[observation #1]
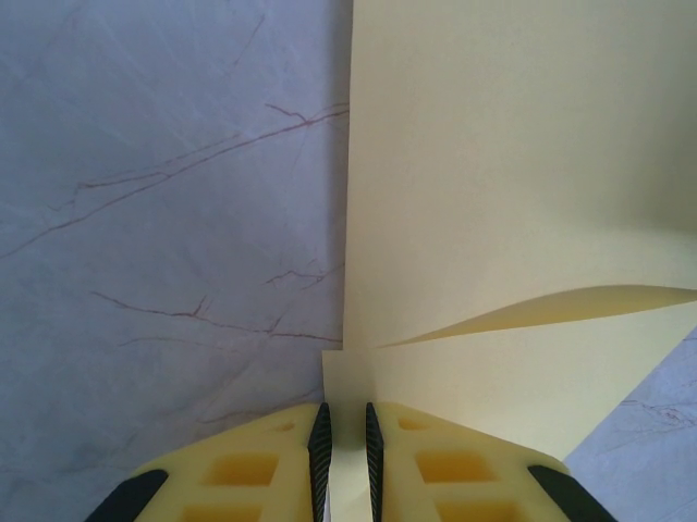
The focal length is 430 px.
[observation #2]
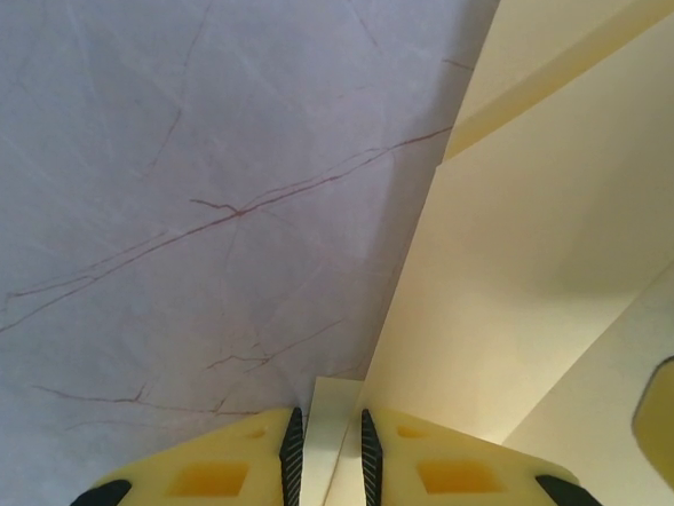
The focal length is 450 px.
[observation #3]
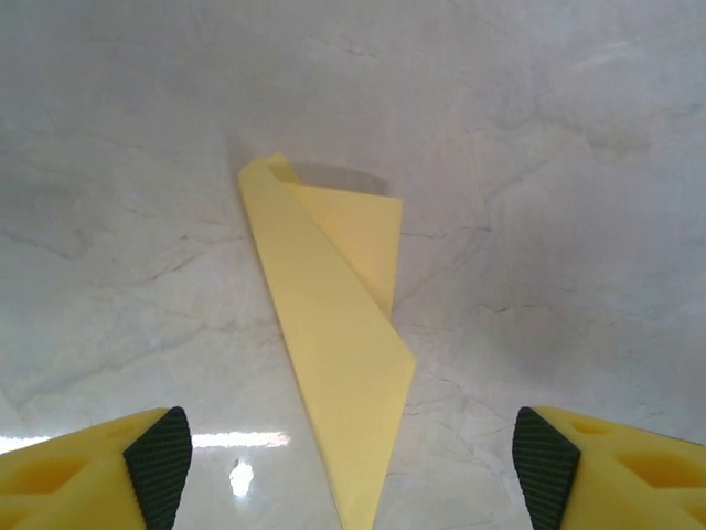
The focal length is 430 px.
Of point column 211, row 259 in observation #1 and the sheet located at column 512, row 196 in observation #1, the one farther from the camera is the sheet located at column 512, row 196 in observation #1.
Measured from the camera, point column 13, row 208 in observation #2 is 6.5 centimeters away.
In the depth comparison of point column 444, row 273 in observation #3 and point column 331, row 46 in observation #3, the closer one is point column 331, row 46 in observation #3.
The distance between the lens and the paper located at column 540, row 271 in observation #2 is 8.8 centimeters.
